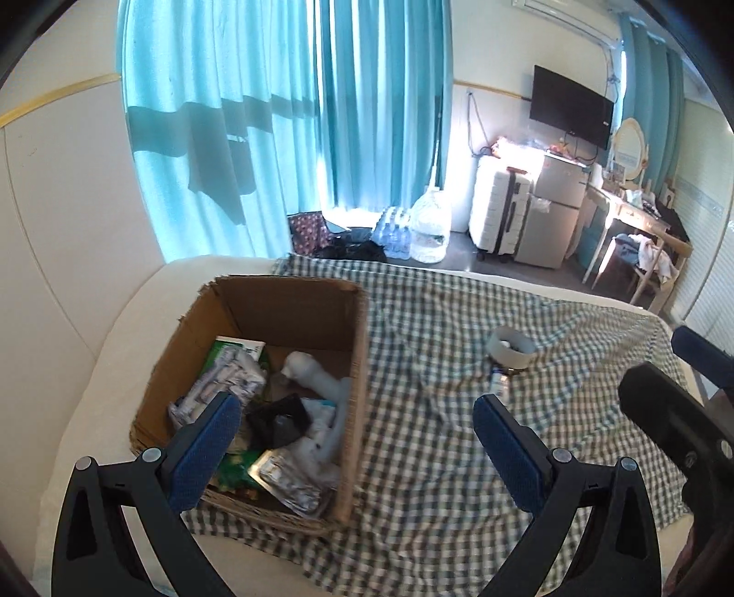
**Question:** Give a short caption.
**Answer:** A two-fingered gripper hovers over a checked cloth beside an open cardboard box of assorted items.

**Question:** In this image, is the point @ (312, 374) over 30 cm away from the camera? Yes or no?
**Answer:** yes

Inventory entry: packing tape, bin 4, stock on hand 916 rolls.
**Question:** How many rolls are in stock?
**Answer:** There are 916 rolls in stock.

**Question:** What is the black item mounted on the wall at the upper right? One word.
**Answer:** Television

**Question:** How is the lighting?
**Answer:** Bright daylight comes from the window side, leaving some glare and shadows.

